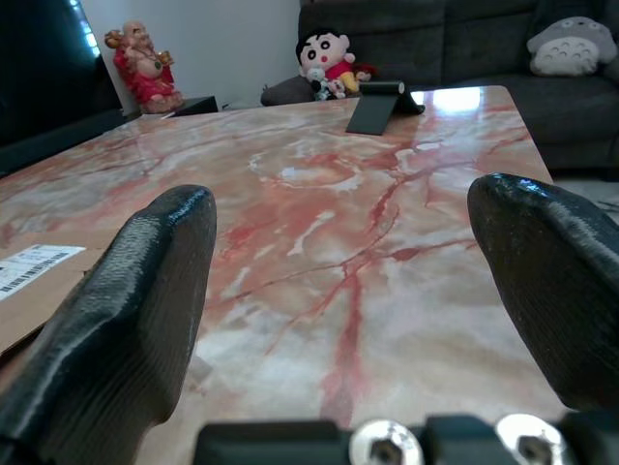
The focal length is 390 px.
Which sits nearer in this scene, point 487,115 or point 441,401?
point 441,401

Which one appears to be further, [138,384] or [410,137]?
[410,137]

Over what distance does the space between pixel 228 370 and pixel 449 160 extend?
33.1 cm

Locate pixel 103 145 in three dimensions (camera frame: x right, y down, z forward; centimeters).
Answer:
(-42.0, -17.3, 82.2)

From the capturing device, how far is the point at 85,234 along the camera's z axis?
35.9 centimetres

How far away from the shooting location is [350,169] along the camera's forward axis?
465 mm

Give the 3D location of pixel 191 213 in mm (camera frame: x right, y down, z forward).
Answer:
(-23, -3, 79)

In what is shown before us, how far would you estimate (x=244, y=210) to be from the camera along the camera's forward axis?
41.7 centimetres

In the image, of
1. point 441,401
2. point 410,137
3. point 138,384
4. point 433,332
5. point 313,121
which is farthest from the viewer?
point 313,121

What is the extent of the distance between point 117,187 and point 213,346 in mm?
400

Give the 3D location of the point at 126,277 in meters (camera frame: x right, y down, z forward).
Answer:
(-0.027, 0.007, 0.061)

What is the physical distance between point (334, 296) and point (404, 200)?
14.6 centimetres

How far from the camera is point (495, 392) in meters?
0.189

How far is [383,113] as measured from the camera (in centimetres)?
56.0

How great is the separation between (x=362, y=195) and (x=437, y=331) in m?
0.196

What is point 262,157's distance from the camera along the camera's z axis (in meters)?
0.560

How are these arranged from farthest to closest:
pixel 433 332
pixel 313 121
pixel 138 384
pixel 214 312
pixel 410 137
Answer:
pixel 313 121 > pixel 410 137 > pixel 214 312 > pixel 433 332 > pixel 138 384

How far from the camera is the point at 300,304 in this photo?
27.0 centimetres

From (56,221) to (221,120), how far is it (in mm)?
418

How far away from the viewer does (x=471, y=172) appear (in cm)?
40.1

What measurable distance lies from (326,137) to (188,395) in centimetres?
44.8

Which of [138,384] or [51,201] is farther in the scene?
[51,201]

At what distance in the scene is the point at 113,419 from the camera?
63 millimetres
